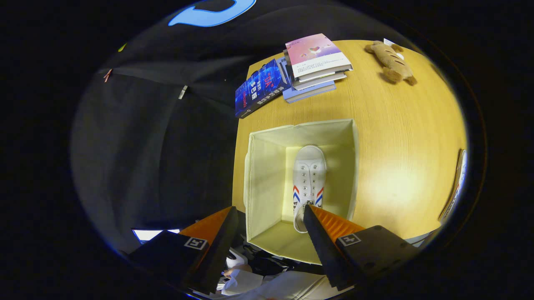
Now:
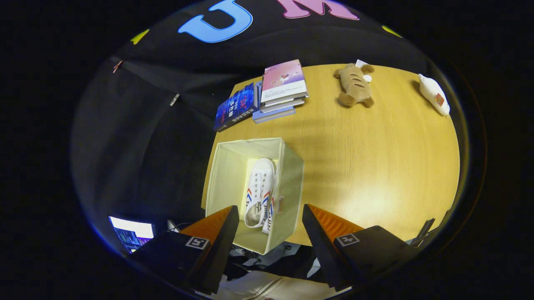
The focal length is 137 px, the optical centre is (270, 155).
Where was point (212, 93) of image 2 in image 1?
[224, 79]
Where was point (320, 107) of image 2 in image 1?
[363, 82]
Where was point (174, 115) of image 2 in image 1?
[186, 108]
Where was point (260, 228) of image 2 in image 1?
hidden
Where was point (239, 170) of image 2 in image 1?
[279, 163]
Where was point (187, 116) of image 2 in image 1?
[201, 107]
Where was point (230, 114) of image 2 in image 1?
[254, 96]
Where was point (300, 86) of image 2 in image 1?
[340, 58]
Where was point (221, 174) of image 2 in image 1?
[259, 173]
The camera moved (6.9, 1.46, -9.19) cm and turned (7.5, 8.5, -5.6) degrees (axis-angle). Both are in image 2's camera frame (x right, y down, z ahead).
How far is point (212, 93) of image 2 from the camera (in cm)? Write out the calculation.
Same point in image 1: (224, 79)
Lens distortion: too large to triangulate
Depth ≈ 86.8 cm
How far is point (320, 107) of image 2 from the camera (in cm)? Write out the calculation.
Same point in image 1: (363, 82)
Lens distortion: too large to triangulate
Depth ≈ 42.6 cm
